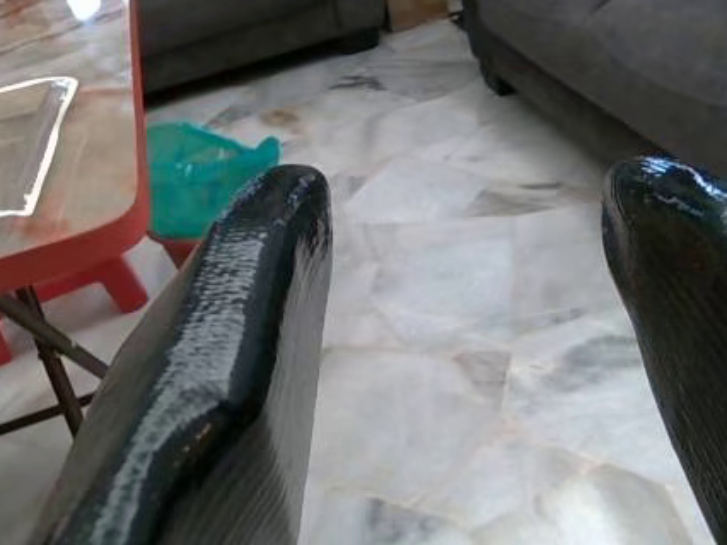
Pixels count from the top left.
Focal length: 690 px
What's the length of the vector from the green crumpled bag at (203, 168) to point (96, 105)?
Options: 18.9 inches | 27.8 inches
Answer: 27.8 inches
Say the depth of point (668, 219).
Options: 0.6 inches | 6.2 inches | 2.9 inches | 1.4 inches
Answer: 2.9 inches
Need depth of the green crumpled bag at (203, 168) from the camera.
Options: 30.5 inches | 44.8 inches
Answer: 44.8 inches
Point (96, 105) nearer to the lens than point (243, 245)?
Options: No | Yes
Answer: No
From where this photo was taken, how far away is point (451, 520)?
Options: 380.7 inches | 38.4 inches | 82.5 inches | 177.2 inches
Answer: 38.4 inches
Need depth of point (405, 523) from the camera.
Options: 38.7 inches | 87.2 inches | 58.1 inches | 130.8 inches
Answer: 38.7 inches
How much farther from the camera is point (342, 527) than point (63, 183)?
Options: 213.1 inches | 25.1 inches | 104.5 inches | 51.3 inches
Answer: 25.1 inches
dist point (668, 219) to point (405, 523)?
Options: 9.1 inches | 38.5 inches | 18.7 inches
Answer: 38.5 inches
